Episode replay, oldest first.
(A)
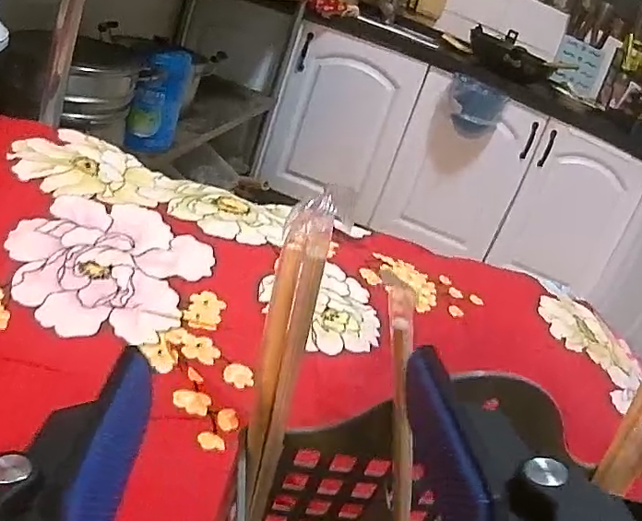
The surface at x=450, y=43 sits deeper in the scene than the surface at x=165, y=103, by 0.9 m.
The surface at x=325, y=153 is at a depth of 1.8 m.
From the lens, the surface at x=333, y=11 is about 1.6 m away.
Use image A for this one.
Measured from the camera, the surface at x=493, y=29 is 2.1 m away.
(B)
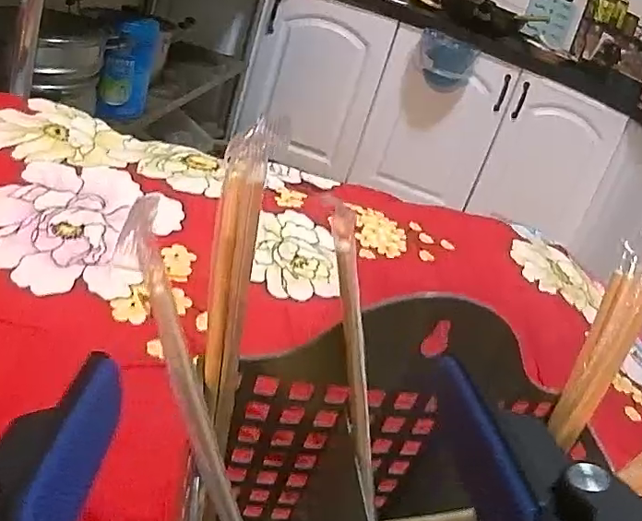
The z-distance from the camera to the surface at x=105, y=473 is 0.3 m.
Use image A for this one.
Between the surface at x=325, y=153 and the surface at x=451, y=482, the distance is 1.8 m.
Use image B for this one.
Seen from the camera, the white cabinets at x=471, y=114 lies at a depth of 1.7 m.
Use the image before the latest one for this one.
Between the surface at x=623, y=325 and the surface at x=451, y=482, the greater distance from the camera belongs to the surface at x=623, y=325.
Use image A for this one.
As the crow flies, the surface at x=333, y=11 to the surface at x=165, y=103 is 0.8 m.
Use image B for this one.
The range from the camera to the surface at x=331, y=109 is 1.8 m.
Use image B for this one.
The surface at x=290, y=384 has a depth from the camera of 0.2 m.
